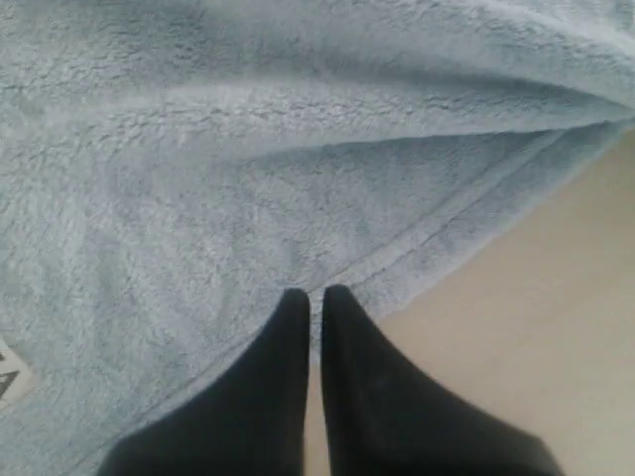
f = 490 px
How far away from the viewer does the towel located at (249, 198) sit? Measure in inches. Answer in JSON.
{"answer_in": 6.8}
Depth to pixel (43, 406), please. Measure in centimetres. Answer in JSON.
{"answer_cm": 15.7}
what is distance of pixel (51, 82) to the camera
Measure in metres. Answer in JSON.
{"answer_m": 0.160}
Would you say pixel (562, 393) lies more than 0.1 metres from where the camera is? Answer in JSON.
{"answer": true}
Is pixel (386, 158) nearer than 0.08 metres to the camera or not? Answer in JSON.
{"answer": false}
